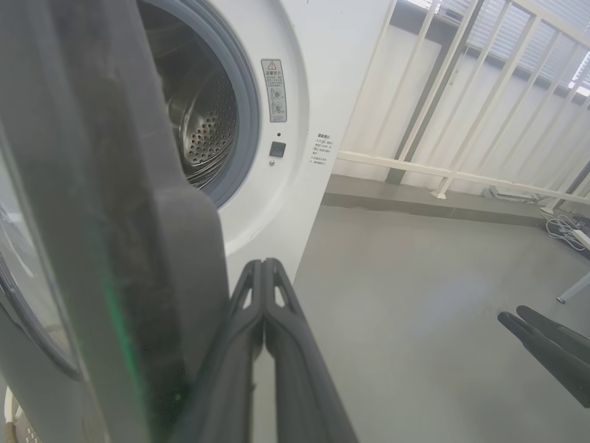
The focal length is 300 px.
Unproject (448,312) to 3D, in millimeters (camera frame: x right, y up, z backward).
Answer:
(480, -288, -1005)

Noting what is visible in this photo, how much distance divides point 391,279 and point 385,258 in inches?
4.81

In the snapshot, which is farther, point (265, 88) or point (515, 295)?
point (515, 295)

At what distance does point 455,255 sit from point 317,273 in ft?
2.401

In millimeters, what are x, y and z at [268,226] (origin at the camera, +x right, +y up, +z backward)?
(-46, -9, -491)

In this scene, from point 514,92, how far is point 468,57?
0.347m

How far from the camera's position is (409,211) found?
1631 mm

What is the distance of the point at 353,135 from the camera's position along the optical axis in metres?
1.498

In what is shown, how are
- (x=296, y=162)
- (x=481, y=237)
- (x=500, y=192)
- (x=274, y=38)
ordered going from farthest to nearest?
(x=500, y=192) → (x=481, y=237) → (x=296, y=162) → (x=274, y=38)

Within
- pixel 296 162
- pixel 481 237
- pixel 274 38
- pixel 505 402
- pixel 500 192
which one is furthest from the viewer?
pixel 500 192

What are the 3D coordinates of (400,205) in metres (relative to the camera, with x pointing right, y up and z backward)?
(0.528, 0.079, -1.598)

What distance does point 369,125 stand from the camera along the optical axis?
1.506m

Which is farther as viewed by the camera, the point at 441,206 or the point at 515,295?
the point at 441,206

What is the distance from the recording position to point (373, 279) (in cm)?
103.9

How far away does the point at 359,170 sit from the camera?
1673 millimetres

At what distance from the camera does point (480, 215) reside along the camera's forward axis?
70.55 inches

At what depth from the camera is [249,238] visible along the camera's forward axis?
0.494 metres

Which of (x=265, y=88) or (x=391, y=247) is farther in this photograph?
(x=391, y=247)

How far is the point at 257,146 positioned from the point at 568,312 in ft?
4.762

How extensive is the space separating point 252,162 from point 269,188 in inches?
2.02

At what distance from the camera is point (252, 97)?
382 mm

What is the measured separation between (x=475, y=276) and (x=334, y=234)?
1.913 ft

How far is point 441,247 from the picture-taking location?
138.5cm
